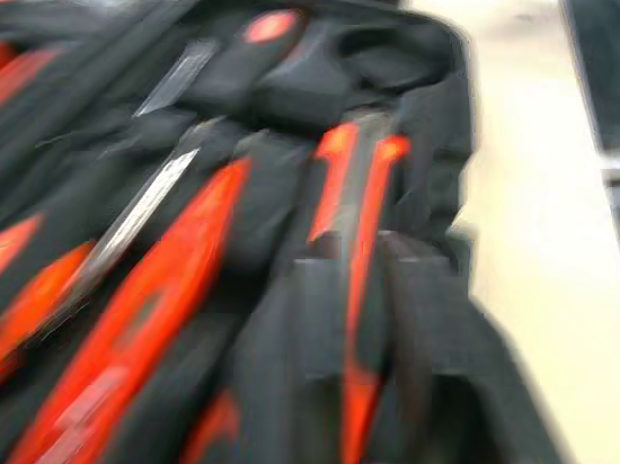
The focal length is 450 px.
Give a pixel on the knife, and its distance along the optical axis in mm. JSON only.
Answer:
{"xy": [357, 179], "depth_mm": 148}

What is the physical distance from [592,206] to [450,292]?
0.123m

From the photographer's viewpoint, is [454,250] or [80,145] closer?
[454,250]

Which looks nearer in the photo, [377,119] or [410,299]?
[410,299]

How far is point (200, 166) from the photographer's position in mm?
155

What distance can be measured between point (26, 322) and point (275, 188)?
0.259ft

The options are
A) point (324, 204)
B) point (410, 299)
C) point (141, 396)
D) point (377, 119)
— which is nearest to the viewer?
point (410, 299)

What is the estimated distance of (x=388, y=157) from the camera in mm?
157

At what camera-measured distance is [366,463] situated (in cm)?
8.7

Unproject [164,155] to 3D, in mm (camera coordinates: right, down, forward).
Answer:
(-52, -27, 160)

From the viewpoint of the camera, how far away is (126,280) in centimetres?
12.7

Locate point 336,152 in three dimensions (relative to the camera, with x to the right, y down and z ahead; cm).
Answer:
(0.9, -2.8, 15.7)

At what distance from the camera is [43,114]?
15.8 cm

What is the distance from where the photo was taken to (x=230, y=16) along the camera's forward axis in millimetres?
223

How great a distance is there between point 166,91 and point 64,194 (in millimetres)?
64

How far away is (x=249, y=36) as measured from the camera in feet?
0.676

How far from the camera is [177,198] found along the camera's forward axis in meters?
0.149
